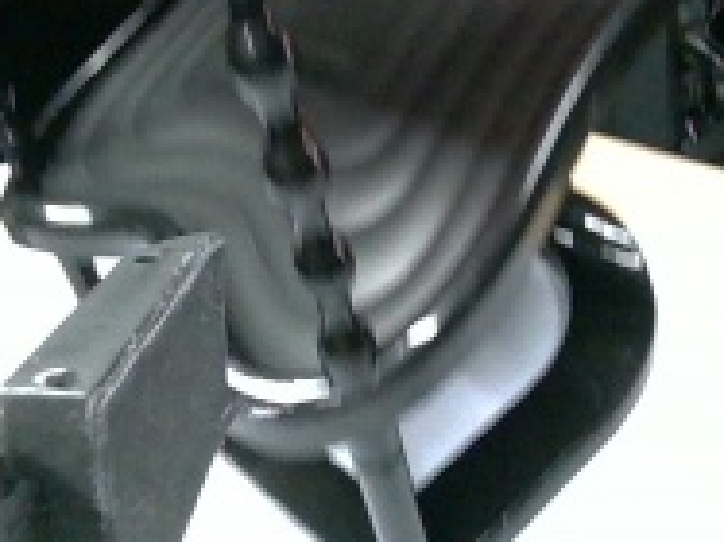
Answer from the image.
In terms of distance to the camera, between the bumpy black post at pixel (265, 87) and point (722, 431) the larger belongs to point (722, 431).
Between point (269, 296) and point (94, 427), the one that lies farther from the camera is point (269, 296).
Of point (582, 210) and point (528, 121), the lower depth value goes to point (528, 121).
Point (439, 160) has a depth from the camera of 27 centimetres.
